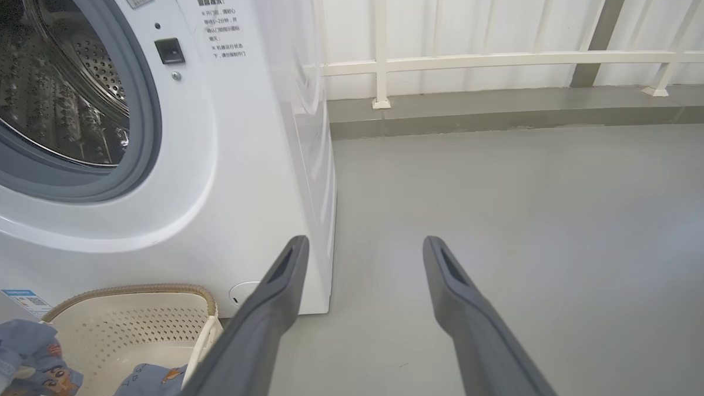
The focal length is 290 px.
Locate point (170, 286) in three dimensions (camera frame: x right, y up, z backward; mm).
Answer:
(-277, -135, -443)

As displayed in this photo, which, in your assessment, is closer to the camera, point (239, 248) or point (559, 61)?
point (239, 248)

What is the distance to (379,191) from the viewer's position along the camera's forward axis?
0.819 metres

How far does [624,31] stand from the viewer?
0.973 meters

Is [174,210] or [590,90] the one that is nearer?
[174,210]

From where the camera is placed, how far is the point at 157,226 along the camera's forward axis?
395mm

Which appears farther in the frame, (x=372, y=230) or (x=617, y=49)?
(x=617, y=49)

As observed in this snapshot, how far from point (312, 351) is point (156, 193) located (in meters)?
0.337

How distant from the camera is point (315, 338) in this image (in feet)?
1.641

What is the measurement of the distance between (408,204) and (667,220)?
23.94 inches

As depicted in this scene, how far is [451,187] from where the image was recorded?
810 millimetres

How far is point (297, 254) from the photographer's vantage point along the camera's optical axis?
9.0 cm

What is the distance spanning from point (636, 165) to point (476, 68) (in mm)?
616

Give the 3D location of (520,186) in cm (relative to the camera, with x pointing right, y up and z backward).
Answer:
(46.2, 3.1, -79.1)

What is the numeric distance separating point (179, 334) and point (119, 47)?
0.437 m

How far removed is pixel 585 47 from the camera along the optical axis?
39.11 inches

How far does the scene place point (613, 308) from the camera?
0.498m
